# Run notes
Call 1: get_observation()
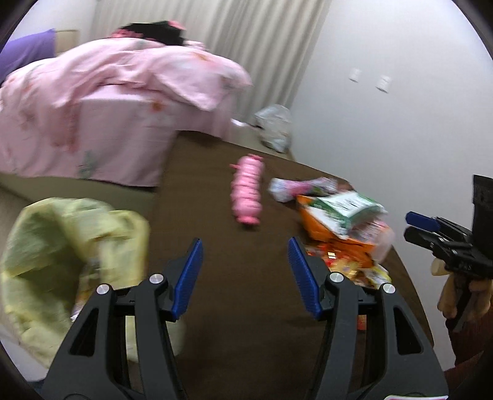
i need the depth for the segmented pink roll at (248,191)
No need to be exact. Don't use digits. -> twenty-seven centimetres
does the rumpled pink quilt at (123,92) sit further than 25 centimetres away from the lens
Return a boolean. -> true
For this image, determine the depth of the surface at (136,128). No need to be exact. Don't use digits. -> thirty-eight centimetres
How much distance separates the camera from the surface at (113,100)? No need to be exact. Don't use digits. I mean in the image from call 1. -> thirty-three centimetres
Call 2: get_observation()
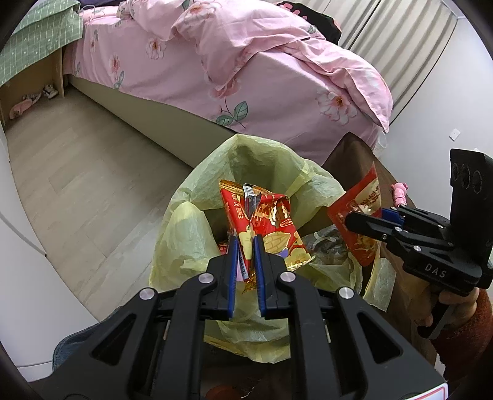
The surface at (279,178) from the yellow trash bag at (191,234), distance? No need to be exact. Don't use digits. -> fifteen centimetres
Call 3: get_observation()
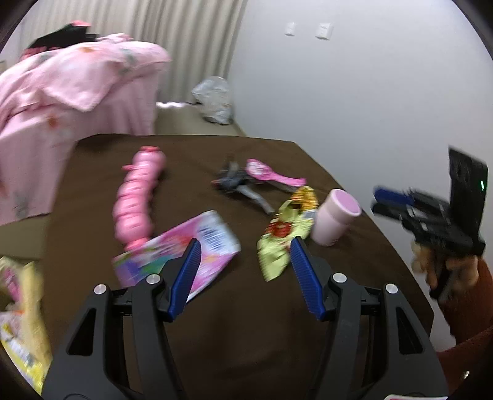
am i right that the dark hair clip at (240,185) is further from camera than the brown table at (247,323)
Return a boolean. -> true
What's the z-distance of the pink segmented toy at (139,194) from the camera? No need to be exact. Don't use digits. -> eighteen centimetres
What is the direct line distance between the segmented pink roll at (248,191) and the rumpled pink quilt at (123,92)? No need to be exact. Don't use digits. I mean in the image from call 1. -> forty centimetres
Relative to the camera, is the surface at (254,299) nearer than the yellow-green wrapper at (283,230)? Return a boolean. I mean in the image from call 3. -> true
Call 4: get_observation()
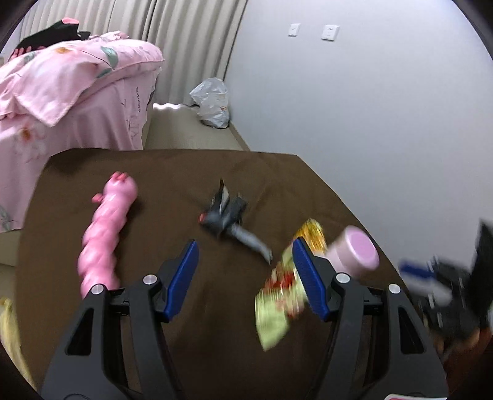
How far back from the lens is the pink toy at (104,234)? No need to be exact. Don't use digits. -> thirteen centimetres
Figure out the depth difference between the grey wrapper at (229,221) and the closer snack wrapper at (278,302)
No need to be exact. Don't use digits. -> five centimetres
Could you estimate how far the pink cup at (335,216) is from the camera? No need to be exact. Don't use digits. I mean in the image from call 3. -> twenty-two centimetres
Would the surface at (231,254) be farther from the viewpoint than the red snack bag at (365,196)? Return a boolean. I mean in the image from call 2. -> false
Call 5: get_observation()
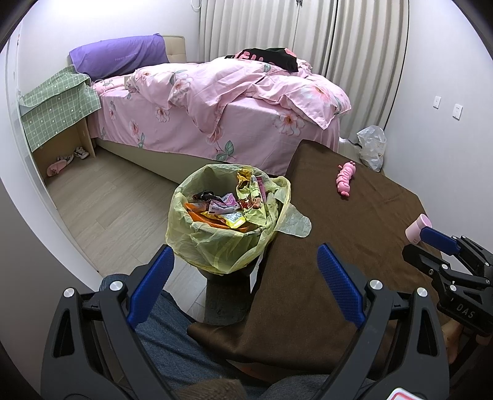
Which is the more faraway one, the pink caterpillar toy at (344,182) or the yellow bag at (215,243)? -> the pink caterpillar toy
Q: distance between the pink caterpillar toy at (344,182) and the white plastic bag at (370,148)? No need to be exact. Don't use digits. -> one hundred fifty-seven centimetres
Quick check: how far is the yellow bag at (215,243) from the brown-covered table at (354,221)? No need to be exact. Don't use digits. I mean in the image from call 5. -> twenty-eight centimetres
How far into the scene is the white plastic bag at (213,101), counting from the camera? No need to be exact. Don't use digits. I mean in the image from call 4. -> one hundred forty-seven centimetres
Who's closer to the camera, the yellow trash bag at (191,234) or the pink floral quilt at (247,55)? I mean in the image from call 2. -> the yellow trash bag
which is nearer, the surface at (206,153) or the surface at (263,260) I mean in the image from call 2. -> the surface at (263,260)
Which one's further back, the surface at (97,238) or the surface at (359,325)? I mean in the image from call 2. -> the surface at (97,238)
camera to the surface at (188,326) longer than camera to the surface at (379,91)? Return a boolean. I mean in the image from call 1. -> false
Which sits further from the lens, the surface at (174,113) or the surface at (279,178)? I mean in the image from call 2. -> the surface at (174,113)
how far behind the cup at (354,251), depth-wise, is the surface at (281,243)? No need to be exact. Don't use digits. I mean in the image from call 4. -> seven centimetres
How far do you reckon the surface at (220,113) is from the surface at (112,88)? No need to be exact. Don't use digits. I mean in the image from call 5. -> one hundred seven centimetres
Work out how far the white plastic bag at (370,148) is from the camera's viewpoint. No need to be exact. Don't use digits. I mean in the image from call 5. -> one hundred fifty-two centimetres
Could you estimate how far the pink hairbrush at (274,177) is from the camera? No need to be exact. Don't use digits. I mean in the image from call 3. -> thirty centimetres
